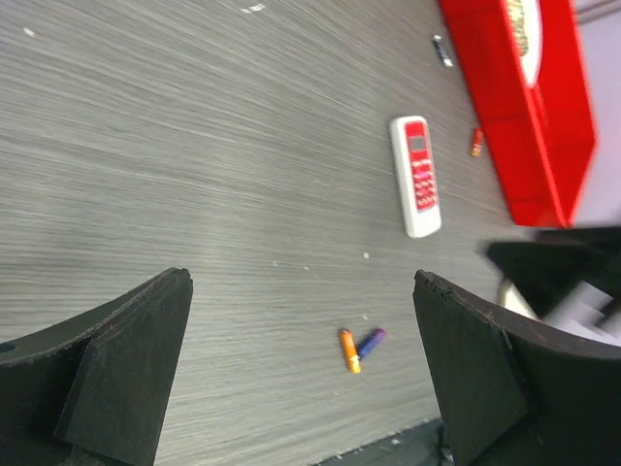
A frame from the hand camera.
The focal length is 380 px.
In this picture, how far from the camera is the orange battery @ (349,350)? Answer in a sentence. I'd estimate 13.9 inches.
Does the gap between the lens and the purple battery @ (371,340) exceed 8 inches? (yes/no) yes
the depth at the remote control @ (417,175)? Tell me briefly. Close to 16.5 inches.
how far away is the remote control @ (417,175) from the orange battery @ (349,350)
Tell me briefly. ~8.0 inches
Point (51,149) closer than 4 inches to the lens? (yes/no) no
